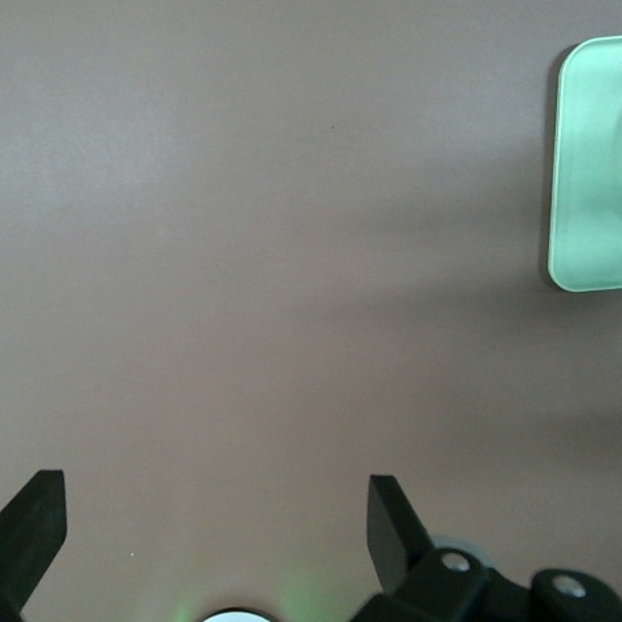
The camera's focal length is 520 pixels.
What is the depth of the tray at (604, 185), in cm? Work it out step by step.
Physical size ~ 26.7 cm
Edges: (608, 37), (608, 289)
Apparent size = 289 - 37 = 252 px
Depth = focal length * physical size / apparent size = 520 * 26.7 / 252 = 55.1 cm
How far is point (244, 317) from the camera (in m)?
0.604
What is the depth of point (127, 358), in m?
0.618
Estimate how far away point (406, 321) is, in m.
0.603
